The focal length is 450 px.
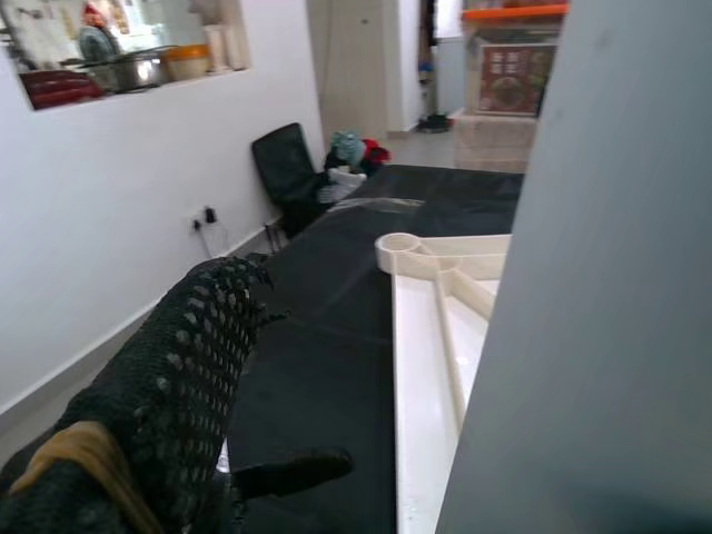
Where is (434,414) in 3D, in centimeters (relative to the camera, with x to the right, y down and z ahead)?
(6.5, 12.7, 37.0)

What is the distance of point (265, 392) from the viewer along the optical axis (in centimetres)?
45.4

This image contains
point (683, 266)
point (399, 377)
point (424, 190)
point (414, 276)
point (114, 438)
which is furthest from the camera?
point (424, 190)

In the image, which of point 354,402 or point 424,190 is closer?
point 354,402

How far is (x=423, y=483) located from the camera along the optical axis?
31.7cm

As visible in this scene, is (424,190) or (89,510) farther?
(424,190)

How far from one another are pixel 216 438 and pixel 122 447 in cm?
1.8

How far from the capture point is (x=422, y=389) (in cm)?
39.3

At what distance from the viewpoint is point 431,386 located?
396 millimetres

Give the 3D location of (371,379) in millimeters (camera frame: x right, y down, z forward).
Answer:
(15, 121, 454)

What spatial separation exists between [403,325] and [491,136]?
78.1 cm

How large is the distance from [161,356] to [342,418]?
35.9cm

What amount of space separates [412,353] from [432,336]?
3.2cm

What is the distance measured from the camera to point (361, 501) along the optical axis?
0.338m

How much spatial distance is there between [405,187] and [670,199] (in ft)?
2.969

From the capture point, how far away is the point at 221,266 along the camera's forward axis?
0.085 meters

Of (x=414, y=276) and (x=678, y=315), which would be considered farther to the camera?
(x=414, y=276)

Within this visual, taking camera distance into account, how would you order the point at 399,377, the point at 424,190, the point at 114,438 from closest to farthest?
the point at 114,438 → the point at 399,377 → the point at 424,190

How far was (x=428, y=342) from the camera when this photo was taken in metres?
0.447

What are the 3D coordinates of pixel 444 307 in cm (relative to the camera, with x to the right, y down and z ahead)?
(9.3, 5.0, 47.6)

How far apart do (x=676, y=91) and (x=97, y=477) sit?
15.4cm

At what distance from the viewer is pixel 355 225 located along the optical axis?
32.64 inches

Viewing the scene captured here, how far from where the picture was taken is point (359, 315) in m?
0.560
